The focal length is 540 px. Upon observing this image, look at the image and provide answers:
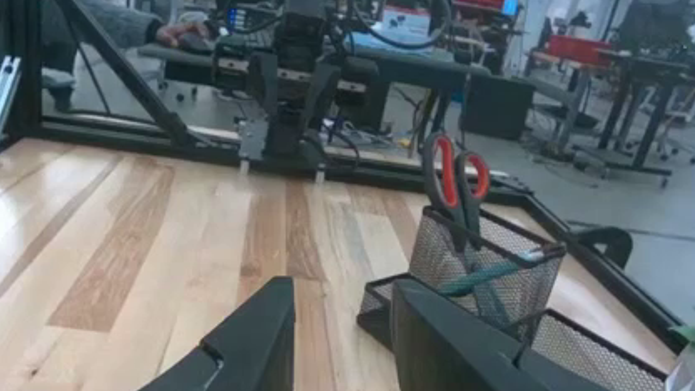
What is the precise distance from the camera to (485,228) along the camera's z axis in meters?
0.46

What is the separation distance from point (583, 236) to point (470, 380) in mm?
681

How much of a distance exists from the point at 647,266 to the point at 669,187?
1533 mm

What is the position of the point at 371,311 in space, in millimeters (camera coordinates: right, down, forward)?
(19, 95, 446)

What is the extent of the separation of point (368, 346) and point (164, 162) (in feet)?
1.40

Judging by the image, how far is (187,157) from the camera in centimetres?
74.6

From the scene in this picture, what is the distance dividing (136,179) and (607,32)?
4.20m

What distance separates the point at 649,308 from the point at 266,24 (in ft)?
1.64

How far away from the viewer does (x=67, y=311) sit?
1.266ft

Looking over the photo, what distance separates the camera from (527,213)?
81.6 cm

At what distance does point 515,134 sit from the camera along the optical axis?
4.45 m

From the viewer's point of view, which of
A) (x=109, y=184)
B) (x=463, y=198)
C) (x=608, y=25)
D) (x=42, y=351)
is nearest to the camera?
(x=42, y=351)

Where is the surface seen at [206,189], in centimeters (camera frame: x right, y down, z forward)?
(-17.7, -0.7, 66.1)

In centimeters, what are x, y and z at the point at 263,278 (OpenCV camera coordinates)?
(-7.8, 7.6, 49.1)

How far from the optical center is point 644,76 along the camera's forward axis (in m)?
4.19

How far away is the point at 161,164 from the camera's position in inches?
28.03

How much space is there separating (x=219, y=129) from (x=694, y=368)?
664 mm

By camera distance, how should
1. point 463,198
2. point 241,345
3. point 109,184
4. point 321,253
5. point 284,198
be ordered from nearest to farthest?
point 241,345 < point 463,198 < point 321,253 < point 109,184 < point 284,198

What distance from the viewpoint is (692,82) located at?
4.23 m

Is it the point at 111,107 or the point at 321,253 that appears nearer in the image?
the point at 321,253

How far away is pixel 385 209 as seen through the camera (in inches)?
28.38

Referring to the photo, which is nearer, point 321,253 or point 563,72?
point 321,253

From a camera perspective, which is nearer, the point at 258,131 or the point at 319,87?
the point at 319,87
